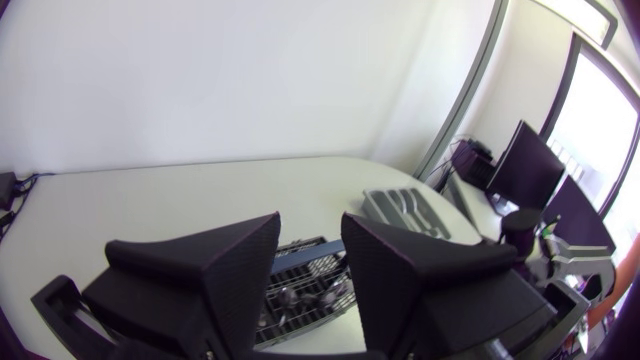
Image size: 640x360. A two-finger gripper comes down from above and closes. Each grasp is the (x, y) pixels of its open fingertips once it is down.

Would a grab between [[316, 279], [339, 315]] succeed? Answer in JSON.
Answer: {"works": true}

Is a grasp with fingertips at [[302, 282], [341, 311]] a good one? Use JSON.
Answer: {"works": true}

